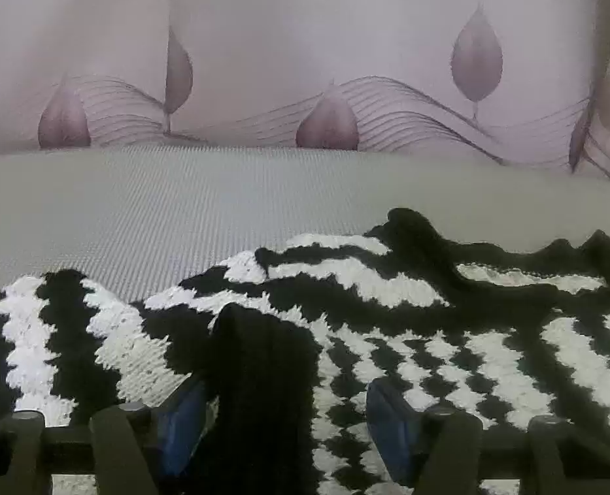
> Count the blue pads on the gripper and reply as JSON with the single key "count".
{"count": 2}
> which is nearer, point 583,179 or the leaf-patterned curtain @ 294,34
The leaf-patterned curtain @ 294,34, I think.
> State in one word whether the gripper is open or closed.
Open
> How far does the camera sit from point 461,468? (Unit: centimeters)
Looks like 7.4 centimeters.
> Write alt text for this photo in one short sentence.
A black and white knitted item lies in front of a pale surface and a pink leaf-patterned backdrop.
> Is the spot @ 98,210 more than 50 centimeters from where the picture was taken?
no
